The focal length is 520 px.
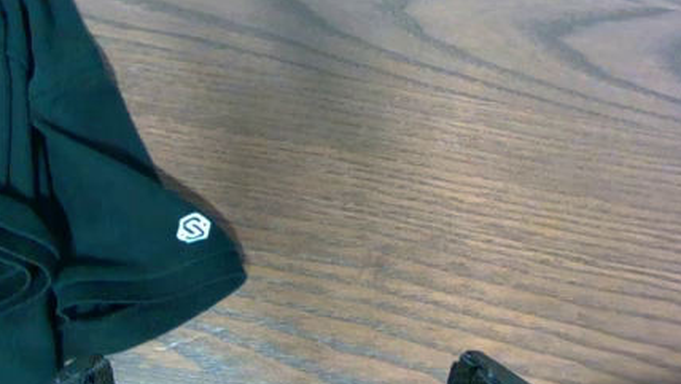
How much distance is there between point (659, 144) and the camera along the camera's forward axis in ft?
1.224

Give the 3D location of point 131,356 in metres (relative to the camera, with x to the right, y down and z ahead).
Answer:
(-0.116, 0.091, 0.273)

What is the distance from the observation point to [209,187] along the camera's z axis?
1.002 feet

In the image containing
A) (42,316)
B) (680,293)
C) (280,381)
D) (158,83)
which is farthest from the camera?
(680,293)

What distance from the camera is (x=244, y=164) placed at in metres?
0.313

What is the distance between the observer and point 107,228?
0.276 metres

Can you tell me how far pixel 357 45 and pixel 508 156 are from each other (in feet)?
0.403

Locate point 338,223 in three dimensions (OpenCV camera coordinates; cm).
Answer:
(-0.2, 1.9, 31.5)

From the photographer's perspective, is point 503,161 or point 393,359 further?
point 503,161

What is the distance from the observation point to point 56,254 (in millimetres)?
256

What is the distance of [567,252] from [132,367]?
270 millimetres

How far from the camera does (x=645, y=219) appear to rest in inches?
14.00

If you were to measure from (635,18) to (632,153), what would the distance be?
106mm

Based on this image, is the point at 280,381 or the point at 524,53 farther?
the point at 524,53

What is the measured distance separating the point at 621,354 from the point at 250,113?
0.882ft

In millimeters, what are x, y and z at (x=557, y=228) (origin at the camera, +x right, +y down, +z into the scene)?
(136, 23, 342)

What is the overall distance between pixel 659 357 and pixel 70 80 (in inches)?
15.38

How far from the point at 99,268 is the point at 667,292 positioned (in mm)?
344

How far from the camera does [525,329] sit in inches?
12.63

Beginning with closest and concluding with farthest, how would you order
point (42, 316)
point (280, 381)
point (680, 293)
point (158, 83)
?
point (42, 316)
point (280, 381)
point (158, 83)
point (680, 293)

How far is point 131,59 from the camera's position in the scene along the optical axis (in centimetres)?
31.7

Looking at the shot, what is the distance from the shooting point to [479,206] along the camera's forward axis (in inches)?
13.22

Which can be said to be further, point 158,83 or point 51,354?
point 158,83
